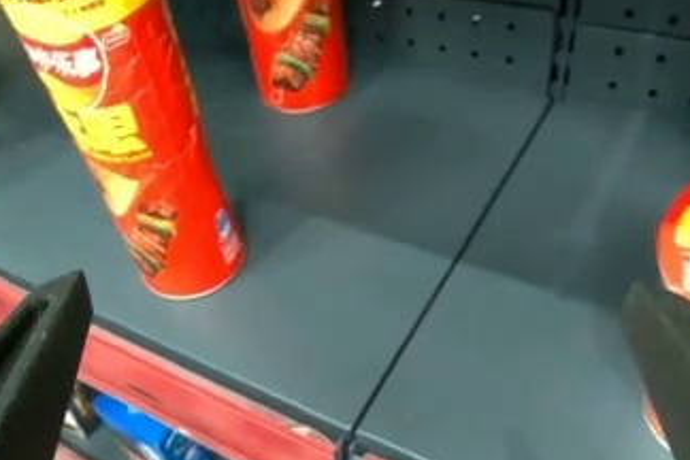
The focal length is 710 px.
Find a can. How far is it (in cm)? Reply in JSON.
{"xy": [307, 84], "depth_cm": 48.6}
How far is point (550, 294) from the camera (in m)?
0.376
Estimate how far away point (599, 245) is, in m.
0.391
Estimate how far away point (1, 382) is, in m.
0.094
